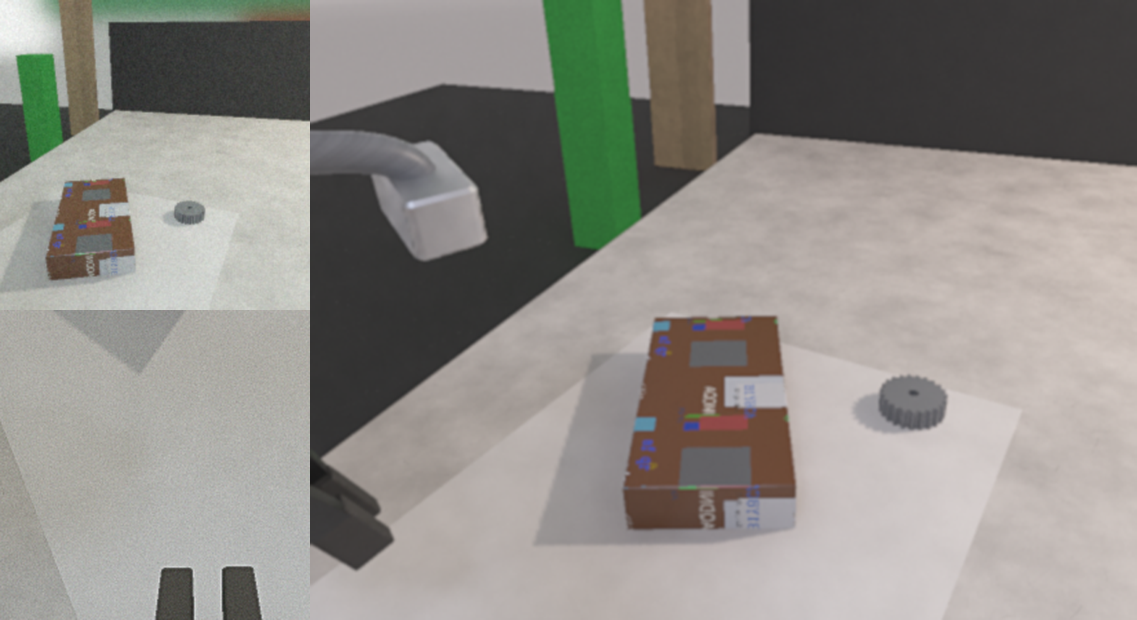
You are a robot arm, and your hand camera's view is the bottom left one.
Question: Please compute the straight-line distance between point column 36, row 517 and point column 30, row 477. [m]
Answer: 0.026 m.

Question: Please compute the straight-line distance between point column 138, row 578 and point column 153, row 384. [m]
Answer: 0.119 m.

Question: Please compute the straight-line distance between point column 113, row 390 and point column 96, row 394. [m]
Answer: 0.011 m.

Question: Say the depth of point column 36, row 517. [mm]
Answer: 280 mm.

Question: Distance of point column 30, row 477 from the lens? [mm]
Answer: 278 mm.

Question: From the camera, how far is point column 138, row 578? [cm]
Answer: 26.7 cm.

